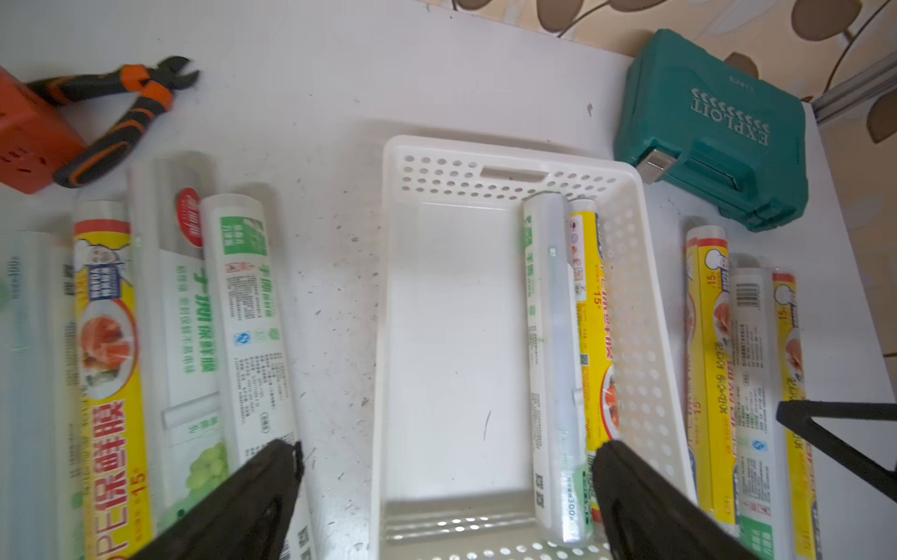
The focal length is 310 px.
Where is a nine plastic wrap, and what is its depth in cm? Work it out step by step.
Pixel: (552, 338)
Opposite edges: (529, 369), (580, 366)
Size in the image = √((580 − 529)² + (369 − 366)²) = 51 px
Physical size ≈ 4.6 cm
Distance = focal length × physical size / size in the image = 310 × 4.6 / 51 = 28.0 cm
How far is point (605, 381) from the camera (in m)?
0.303
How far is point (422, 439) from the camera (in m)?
0.293
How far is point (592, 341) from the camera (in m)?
0.312
